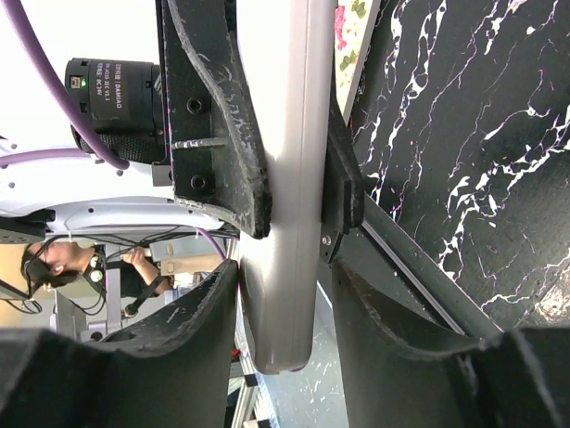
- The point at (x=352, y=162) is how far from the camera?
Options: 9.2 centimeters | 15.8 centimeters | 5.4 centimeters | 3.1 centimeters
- 9.2 centimeters
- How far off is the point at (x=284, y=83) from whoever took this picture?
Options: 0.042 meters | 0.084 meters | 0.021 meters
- 0.084 meters
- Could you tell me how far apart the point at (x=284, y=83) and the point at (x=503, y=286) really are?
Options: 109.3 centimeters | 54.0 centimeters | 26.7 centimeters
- 26.7 centimeters
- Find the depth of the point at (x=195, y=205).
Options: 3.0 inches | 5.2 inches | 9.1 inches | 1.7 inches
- 5.2 inches
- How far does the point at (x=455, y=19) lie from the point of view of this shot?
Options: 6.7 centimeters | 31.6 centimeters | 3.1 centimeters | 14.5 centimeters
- 31.6 centimeters
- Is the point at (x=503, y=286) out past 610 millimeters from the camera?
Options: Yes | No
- No
